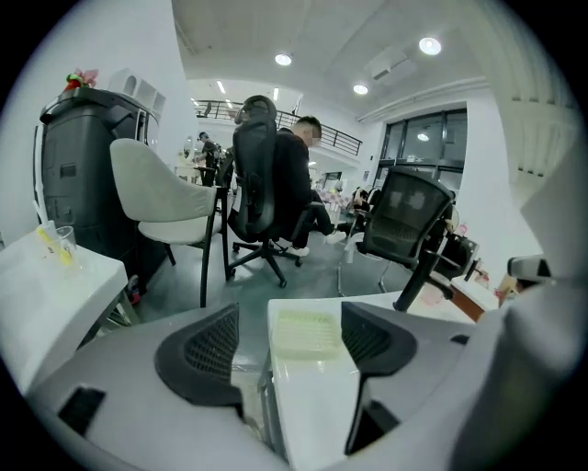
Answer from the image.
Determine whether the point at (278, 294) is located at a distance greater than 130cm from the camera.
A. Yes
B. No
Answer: B. No
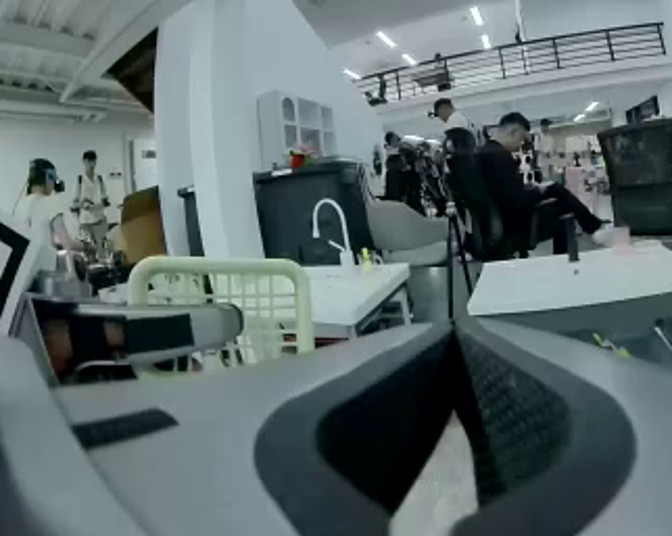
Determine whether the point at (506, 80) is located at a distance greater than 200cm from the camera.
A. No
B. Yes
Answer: B. Yes
